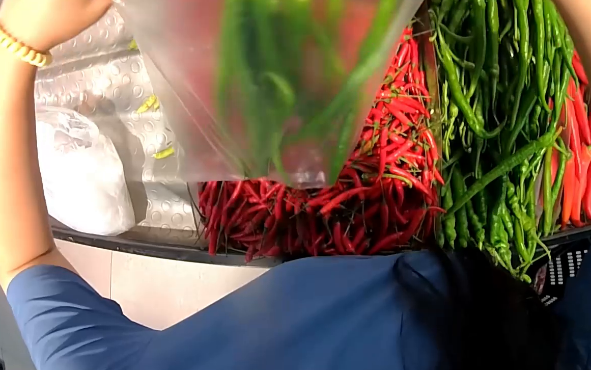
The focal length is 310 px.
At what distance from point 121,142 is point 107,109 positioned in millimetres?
69

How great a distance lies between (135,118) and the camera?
497 mm

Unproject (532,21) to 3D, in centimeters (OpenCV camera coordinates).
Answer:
(35.1, -21.6, 30.7)

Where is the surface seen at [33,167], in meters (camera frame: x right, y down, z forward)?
(-0.212, -0.008, 0.189)

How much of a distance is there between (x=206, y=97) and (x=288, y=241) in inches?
9.52

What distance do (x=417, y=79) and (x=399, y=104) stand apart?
53 millimetres

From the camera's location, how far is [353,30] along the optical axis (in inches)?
10.98

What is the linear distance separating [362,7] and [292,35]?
0.245 feet

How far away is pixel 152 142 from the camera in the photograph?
513mm

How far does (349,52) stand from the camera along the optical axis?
0.965ft

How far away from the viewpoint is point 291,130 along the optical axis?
1.199 feet

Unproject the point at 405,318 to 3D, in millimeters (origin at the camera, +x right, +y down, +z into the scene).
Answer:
(86, 103, 215)

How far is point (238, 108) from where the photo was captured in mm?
329

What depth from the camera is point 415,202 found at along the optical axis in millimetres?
447

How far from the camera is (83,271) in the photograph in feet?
4.847

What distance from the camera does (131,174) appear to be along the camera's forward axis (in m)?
0.515
